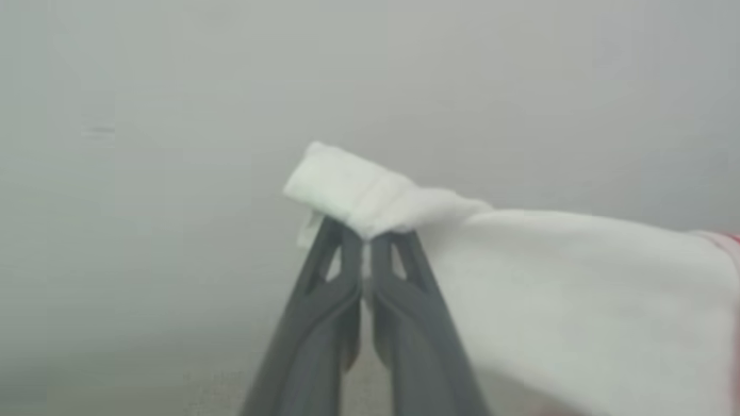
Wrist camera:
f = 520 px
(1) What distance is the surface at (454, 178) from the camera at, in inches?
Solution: Around 20.7 inches
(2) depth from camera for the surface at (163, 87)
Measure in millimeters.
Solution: Around 433 millimeters
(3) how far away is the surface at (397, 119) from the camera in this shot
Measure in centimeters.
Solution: Around 48.2 centimeters
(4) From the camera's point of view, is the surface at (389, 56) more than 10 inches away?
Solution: Yes
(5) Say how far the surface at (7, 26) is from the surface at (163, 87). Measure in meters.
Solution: Around 0.120 meters
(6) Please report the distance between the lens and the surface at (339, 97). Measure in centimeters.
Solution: Around 46.2 centimeters
